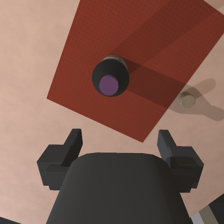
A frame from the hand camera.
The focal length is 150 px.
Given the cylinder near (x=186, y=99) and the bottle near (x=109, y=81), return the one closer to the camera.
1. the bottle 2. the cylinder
1.
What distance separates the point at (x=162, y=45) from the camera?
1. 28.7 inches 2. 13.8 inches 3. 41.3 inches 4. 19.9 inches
2.
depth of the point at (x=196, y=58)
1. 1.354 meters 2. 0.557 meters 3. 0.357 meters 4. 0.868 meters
3.
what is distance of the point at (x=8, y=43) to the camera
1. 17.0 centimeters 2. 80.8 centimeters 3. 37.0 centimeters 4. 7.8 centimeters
3.
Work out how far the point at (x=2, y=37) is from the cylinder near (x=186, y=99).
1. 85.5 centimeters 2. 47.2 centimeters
2.
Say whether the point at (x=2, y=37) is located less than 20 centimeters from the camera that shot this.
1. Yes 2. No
2.
